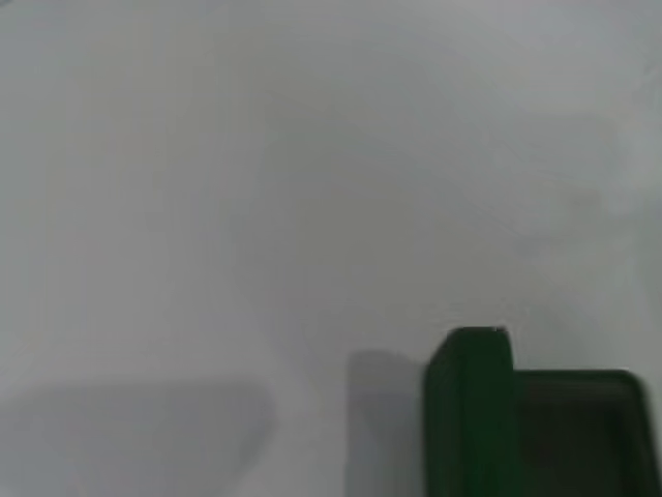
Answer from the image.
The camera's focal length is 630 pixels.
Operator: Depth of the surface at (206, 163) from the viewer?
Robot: 305 mm
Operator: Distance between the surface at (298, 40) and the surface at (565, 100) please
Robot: 139 mm
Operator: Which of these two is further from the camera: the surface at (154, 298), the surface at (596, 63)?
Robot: The surface at (596, 63)
